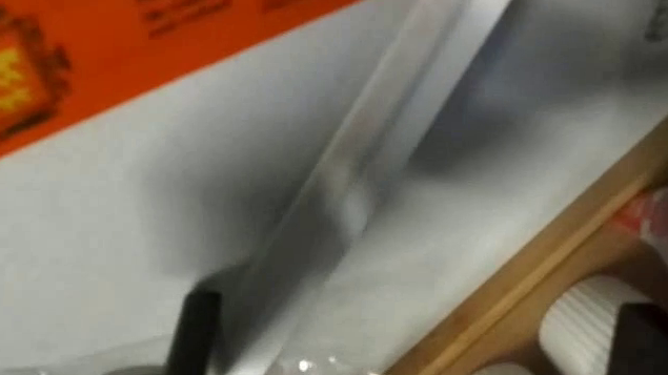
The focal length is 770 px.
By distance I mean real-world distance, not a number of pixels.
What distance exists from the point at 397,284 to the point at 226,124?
64 mm

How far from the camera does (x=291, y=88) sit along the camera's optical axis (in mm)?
143

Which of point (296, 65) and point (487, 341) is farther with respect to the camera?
point (487, 341)

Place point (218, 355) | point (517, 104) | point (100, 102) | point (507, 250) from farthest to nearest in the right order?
point (507, 250), point (517, 104), point (218, 355), point (100, 102)

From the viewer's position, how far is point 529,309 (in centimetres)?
19.5

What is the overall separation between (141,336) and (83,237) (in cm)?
2.8

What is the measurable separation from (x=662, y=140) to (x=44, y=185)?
0.145m

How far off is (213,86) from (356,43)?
0.093 feet

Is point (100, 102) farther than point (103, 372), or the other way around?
point (103, 372)

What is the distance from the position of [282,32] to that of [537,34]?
0.059 meters

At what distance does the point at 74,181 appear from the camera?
132 mm

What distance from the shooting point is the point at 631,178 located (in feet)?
0.636

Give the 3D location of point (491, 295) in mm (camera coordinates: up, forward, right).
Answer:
(-27, 194, 39)

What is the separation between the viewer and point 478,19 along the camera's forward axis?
0.148 m

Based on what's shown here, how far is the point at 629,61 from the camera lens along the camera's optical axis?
18.2 centimetres

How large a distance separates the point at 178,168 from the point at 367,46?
0.042m

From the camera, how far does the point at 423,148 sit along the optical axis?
166mm

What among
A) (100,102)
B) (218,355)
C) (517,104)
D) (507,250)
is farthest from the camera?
(507,250)

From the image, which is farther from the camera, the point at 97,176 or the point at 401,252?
the point at 401,252

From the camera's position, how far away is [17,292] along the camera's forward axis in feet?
0.448

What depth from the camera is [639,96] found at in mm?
189

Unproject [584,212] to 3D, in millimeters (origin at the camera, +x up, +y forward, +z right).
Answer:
(-7, 195, 61)

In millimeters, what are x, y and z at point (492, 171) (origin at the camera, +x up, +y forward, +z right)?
(3, 179, 35)
